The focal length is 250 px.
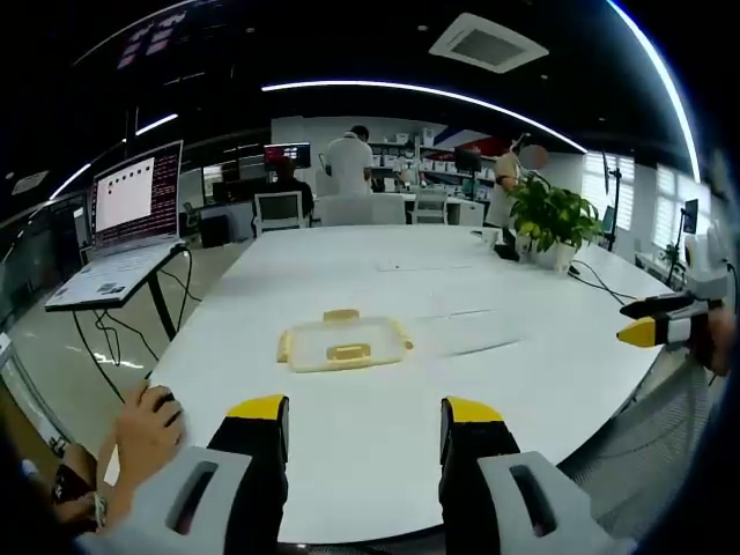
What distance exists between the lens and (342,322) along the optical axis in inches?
16.61

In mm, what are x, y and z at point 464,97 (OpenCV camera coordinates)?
(1790, -3457, 3210)

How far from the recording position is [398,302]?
495 mm

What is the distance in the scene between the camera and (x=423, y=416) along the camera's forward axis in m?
0.250

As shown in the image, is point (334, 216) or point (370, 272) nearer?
point (370, 272)

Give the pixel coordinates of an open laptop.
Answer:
(130, 226)

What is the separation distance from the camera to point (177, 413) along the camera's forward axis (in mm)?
216

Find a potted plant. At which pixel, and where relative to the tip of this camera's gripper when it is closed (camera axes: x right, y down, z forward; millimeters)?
(552, 220), offset (622, -272, 496)

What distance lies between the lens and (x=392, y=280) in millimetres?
598

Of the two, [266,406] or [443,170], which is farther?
[443,170]

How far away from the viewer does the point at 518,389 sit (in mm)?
270

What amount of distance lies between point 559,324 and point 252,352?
595 millimetres

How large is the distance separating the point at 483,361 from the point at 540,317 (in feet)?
0.742

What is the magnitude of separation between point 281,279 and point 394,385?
425 mm

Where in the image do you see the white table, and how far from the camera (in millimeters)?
[382,439], 224 millimeters

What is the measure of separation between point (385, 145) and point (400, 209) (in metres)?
4.642

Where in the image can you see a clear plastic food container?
[341,345]

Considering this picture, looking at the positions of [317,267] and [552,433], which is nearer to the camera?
[552,433]

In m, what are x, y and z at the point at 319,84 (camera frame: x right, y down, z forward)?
(-0.788, -3.406, 3.033)

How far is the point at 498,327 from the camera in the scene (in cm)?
40.6

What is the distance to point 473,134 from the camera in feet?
16.337
